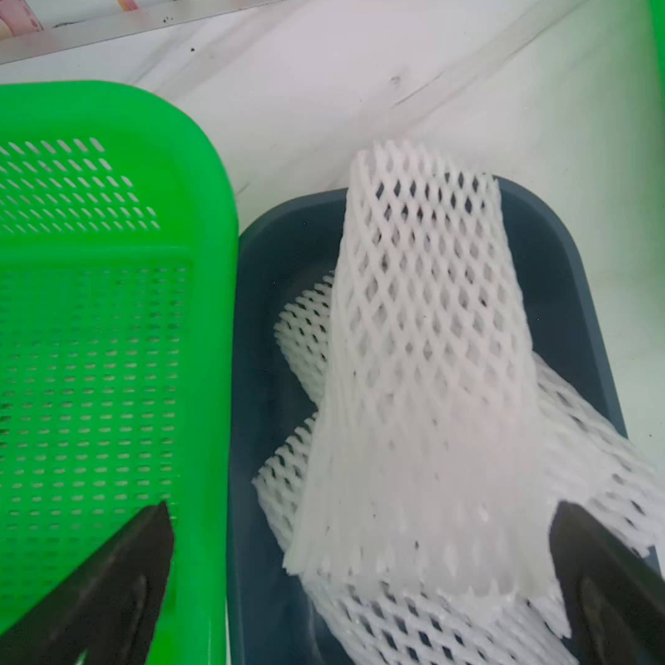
Operator: Left/right offset of the tub seen at <572, 293> with respect to the end effector? Roughly is fine.
Robot: The lateral offset of the tub seen at <572, 293> from the gripper fingertips is 90 mm to the right.
Operator: How far ahead of the fingertips is the tub seen at <572, 293>, measured along the gripper's pointing direction? Roughly is fine.
Robot: The approach-axis offset between the TCP and the tub seen at <572, 293> is 97 mm.
Operator: wrist cam: the tub seen at <572, 293> above or below the jaws' center line, how far
Roughly is fine.
Robot: In the wrist view, the vertical jog that puts the tool tip in line with the tub seen at <572, 293> is 7 mm up.
